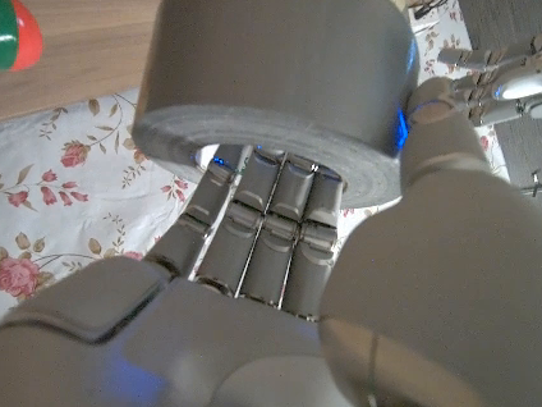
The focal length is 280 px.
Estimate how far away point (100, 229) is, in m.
0.484
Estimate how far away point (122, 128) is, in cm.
49.5
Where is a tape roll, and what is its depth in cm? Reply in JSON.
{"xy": [283, 68], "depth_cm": 8.0}
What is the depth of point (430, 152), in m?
0.081
